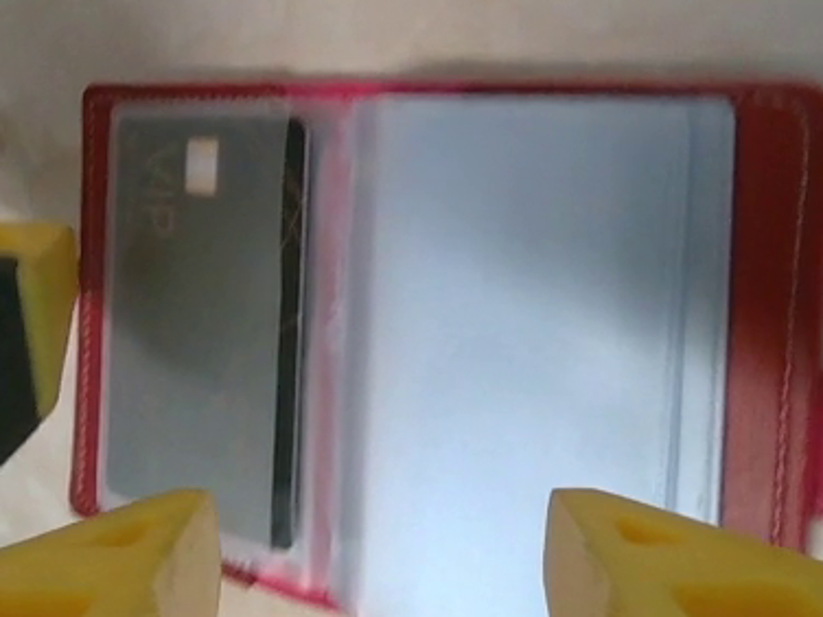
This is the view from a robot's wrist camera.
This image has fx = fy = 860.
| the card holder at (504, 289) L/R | right |
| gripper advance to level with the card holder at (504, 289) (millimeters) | 60 |
